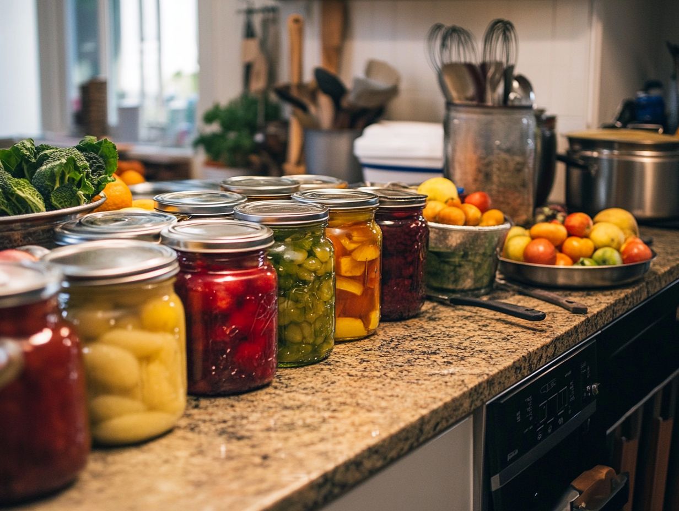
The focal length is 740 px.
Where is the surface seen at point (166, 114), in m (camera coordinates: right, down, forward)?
(-1.01, -0.83, 4.33)

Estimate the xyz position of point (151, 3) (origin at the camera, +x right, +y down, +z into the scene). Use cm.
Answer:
(-108, -144, 423)

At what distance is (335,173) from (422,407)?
5.25 feet

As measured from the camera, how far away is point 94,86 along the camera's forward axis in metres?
4.22

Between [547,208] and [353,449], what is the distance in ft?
3.65

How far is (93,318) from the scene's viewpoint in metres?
0.66

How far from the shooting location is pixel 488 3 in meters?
2.28

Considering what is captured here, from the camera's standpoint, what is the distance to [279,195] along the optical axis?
1082 millimetres

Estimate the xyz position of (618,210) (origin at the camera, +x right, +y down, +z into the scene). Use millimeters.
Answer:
(594, -97, 1575)

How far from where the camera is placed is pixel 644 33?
241 centimetres

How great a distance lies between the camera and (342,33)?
264cm

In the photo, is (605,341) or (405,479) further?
(605,341)

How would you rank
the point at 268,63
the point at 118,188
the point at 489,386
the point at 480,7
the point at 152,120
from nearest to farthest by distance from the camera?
the point at 489,386 < the point at 118,188 < the point at 480,7 < the point at 268,63 < the point at 152,120

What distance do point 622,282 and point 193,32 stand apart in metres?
3.33

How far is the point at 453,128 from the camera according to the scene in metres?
1.59

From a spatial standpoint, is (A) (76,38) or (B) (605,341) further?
(A) (76,38)

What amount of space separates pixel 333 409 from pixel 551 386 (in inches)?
15.8

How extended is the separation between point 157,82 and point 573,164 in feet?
10.2

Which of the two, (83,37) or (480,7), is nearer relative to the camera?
(480,7)

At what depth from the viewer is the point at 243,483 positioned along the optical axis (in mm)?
625

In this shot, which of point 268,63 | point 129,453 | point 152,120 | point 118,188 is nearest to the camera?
point 129,453

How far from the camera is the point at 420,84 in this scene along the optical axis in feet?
8.18

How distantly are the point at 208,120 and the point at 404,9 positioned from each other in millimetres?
848
